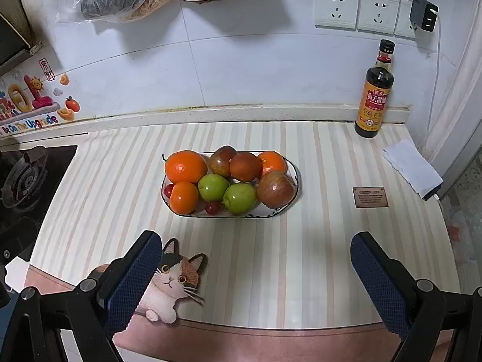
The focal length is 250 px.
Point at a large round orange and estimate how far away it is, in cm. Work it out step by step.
Position in the image: (185, 165)
Endpoints: (164, 166), (207, 166)
Span in pixels = 207 − 164 = 43 px
True span ≈ 8.4 cm
Depth = focal length × true span ÷ span in pixels = 250 × 8.4 ÷ 43 = 48.8 cm
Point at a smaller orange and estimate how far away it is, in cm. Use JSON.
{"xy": [273, 161], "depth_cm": 46.0}
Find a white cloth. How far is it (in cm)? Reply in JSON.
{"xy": [405, 158], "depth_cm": 49.2}
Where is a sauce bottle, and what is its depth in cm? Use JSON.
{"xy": [378, 83], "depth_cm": 44.2}
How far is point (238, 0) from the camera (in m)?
0.39
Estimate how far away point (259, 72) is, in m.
0.52
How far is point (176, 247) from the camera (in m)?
0.42
